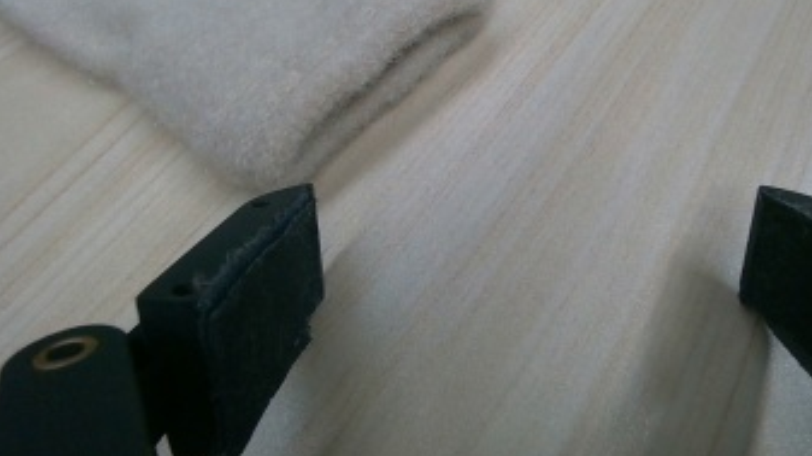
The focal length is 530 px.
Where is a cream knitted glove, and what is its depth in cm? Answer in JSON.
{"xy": [268, 25], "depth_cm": 11.3}
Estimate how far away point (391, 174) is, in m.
0.115
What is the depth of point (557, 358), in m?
0.097
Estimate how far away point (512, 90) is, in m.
0.126
